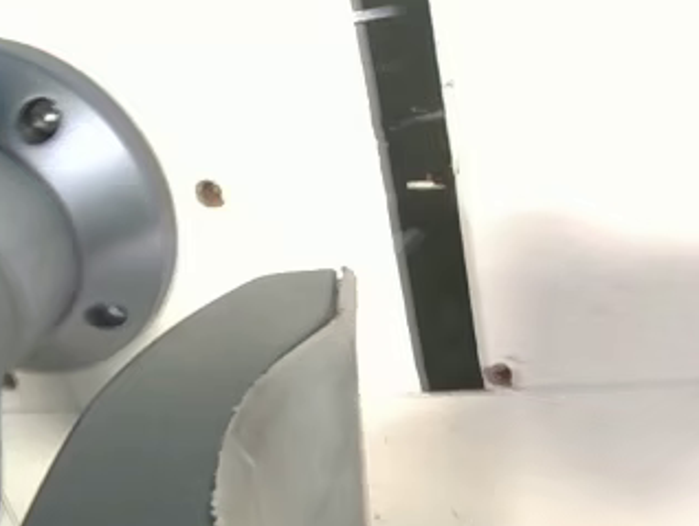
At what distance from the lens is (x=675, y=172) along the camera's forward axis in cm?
23.0

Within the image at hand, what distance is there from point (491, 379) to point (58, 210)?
138 mm

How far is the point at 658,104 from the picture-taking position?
0.224 metres

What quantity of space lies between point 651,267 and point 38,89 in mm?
177

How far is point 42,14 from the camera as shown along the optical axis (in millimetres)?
246

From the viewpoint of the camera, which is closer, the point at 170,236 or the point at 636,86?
the point at 636,86

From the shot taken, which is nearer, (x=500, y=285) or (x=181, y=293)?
(x=500, y=285)

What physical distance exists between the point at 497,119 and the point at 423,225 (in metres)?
0.037

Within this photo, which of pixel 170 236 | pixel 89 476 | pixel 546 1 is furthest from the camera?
pixel 170 236

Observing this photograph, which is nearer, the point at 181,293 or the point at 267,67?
the point at 267,67

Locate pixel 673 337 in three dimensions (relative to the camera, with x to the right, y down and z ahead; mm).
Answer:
(95, 22, 250)

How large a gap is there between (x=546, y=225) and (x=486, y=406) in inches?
2.52

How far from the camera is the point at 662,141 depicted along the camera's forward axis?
228 millimetres

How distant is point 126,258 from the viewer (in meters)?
0.259

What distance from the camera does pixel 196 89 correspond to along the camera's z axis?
24.7 cm

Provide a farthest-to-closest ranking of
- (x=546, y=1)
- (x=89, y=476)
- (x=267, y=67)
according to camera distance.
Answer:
(x=267, y=67) > (x=546, y=1) > (x=89, y=476)

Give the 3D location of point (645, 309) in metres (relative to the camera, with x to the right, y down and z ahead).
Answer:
(0.085, 0.014, 0.248)

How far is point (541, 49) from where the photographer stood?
0.737 feet

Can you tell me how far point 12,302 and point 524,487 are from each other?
0.561 ft

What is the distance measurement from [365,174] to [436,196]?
0.068ft

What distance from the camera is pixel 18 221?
0.230 metres

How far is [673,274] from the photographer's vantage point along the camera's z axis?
0.242 metres

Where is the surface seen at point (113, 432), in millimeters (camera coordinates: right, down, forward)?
(-24, 17, 86)
